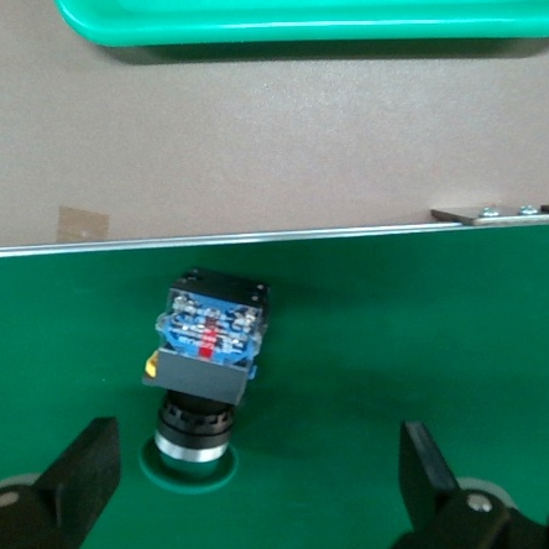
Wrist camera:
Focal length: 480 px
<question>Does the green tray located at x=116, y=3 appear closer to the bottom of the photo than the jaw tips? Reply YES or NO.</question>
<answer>NO</answer>
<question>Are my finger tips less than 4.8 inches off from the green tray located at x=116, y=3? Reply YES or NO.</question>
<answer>NO</answer>
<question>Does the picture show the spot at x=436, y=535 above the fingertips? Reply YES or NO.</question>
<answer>NO</answer>
